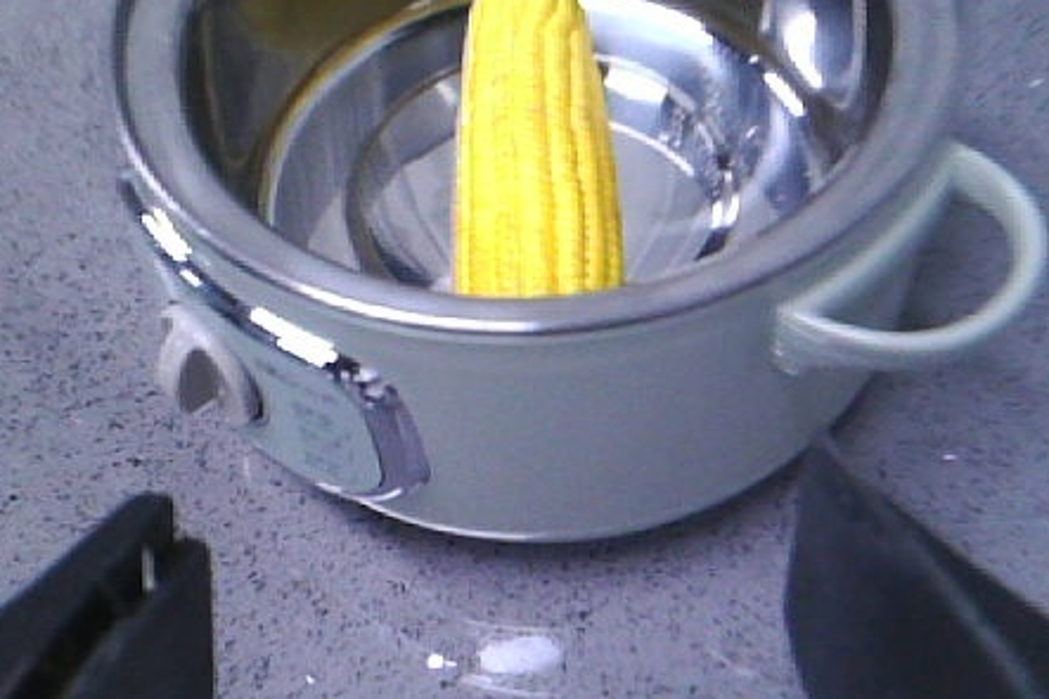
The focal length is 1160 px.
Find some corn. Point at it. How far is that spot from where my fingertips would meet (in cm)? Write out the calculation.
Where the fingertips would meet: pixel (498, 569), depth ≈ 11.7 cm
Corn: pixel (536, 176), depth ≈ 34.2 cm
Ahead = object depth − fingertip depth = 34.2 − 11.7 = 22.5 cm
Right of the fingertips ≈ 1.7 cm
Down from the fingertips ≈ -5.3 cm
Straight-line distance = √(ahead² + right² + down²) = √(22.5² + 1.7² + (-5.3)²) = 23.2 cm
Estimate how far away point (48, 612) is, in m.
0.089
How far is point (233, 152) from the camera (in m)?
0.367
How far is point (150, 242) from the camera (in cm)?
31.1
